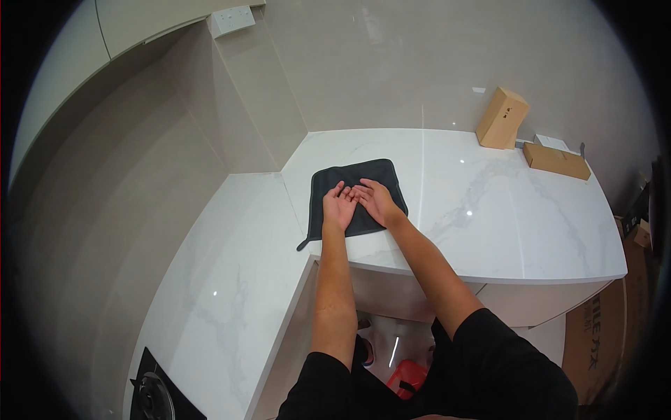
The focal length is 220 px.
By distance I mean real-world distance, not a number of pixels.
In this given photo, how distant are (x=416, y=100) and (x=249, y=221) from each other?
2.657 ft

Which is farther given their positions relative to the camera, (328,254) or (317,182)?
(317,182)

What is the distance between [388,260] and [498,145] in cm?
58.7

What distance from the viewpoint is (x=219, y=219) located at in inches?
28.43

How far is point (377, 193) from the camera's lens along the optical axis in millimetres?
517

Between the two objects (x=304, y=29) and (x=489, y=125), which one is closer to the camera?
(x=489, y=125)

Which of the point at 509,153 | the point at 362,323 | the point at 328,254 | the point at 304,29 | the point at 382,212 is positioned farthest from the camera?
the point at 362,323

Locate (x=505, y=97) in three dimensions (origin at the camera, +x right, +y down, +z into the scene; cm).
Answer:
(53.2, -35.8, 45.0)

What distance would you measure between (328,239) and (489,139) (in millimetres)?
648

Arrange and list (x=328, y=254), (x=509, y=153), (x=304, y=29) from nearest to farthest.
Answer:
(x=328, y=254) < (x=509, y=153) < (x=304, y=29)

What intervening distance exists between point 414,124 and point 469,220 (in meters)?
0.486

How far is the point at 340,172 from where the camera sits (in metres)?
0.705

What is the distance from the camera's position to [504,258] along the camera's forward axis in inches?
14.77

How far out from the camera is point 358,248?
1.697 feet

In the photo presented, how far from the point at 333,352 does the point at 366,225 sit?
0.335m

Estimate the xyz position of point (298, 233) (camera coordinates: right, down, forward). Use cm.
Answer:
(-10.6, 6.2, 59.1)

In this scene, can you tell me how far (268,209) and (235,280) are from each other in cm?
25.7

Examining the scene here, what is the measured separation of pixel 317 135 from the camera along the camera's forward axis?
2.992 feet

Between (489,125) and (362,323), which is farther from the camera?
(362,323)

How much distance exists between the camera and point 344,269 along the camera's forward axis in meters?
0.416

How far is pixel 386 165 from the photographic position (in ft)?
2.190

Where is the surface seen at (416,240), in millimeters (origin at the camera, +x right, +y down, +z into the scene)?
(151, 57, 388)

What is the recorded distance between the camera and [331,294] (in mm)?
349
